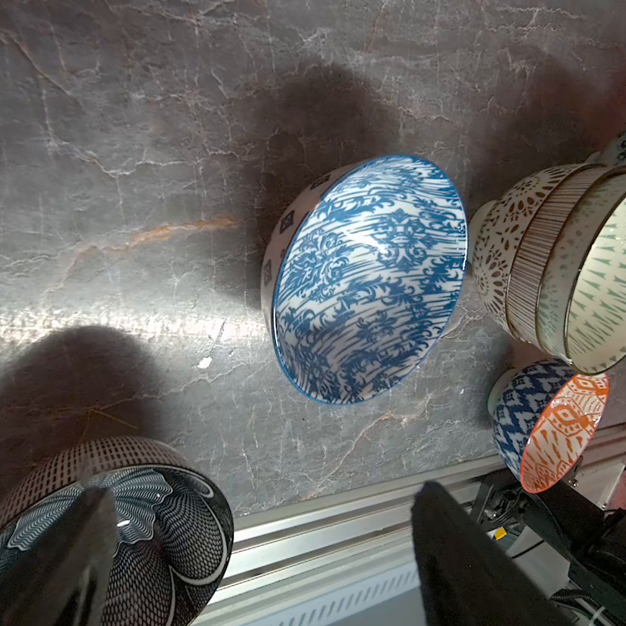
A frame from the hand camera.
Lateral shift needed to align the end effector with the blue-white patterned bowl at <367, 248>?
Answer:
Right 6.2 cm.
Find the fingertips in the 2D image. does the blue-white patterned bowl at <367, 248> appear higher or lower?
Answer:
Higher.
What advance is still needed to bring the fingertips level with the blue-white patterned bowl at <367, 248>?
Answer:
16.1 cm.
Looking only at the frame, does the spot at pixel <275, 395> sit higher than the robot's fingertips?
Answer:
Yes.
